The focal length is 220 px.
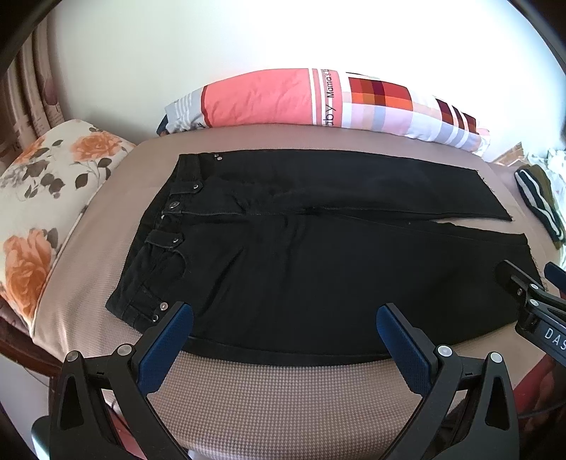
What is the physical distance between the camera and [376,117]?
17.96 inches

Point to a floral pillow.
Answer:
[46, 198]

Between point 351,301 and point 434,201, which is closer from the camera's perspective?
point 351,301

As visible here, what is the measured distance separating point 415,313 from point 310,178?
26.7 centimetres

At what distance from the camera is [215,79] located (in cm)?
48.7

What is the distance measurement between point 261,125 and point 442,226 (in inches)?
19.22

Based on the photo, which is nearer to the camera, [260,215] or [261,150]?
[260,215]

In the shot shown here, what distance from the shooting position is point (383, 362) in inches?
7.20

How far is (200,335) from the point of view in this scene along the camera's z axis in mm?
203

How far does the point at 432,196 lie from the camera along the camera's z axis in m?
0.338

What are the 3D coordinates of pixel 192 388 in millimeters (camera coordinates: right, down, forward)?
(-93, 152, 170)

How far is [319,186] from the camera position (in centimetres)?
34.0

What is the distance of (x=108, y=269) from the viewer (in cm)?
26.0

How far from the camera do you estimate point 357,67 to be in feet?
1.416

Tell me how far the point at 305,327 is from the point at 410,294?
0.135 m

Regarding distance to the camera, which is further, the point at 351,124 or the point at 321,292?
the point at 351,124

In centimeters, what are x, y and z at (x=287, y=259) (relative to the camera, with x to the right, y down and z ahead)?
(0.4, 2.4, 26.4)

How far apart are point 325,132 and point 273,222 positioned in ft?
1.093
